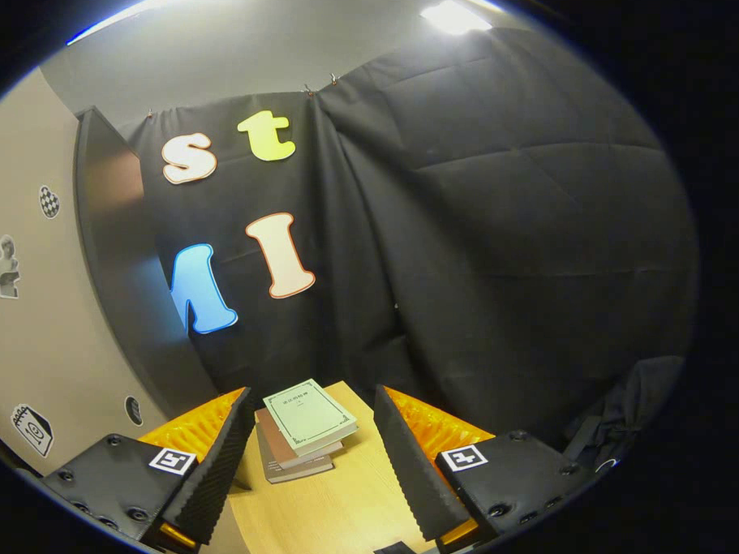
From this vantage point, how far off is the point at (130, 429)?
About 147 millimeters from the camera.
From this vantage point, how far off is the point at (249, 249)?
About 761 millimeters from the camera.
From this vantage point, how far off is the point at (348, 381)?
About 937 millimeters from the camera.
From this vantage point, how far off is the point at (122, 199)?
About 281 millimeters from the camera.
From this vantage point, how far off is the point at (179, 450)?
About 56 millimeters from the camera.
